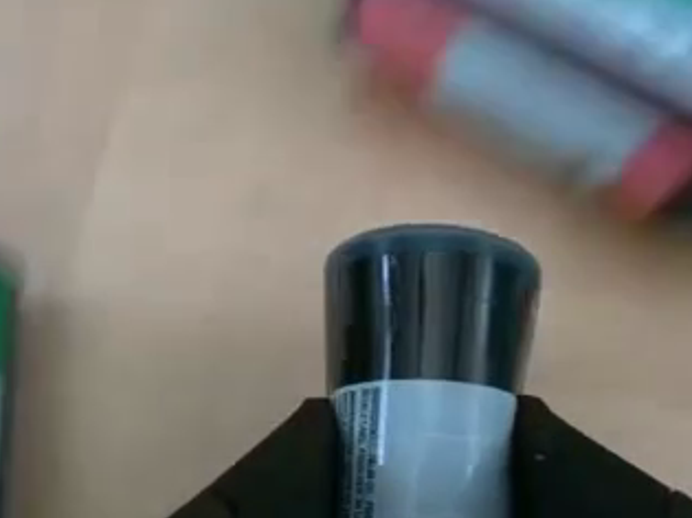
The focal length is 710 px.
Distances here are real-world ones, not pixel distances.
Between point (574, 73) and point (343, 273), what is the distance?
5.5 cm

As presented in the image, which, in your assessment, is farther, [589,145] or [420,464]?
[589,145]

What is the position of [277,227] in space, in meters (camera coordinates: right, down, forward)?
(-0.014, -0.006, 0.147)

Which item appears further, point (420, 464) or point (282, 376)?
point (282, 376)

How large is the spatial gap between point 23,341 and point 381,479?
8.6 centimetres

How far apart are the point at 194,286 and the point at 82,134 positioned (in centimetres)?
4.3

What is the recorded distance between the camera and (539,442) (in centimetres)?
8.7

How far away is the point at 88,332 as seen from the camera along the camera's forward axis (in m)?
0.140

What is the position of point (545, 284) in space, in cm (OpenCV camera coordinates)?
(4.0, 0.5, 14.3)

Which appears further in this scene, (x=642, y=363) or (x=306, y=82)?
(x=306, y=82)

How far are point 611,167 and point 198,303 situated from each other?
0.081 metres

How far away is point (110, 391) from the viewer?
0.445 feet

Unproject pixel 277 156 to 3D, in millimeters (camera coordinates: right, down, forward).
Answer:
(-14, -22, 153)

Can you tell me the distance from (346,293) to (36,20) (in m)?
0.113

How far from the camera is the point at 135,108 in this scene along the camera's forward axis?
6.20 inches

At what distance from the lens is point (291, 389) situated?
136 millimetres

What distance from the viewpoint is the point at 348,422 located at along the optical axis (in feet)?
0.306

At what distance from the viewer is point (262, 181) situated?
0.496ft

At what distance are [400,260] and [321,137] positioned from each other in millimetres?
66

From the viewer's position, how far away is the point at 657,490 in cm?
7.3

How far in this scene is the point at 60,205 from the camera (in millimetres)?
149

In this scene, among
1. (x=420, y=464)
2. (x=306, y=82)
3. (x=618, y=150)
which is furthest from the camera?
(x=306, y=82)

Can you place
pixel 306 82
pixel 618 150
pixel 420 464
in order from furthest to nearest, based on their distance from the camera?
1. pixel 306 82
2. pixel 618 150
3. pixel 420 464
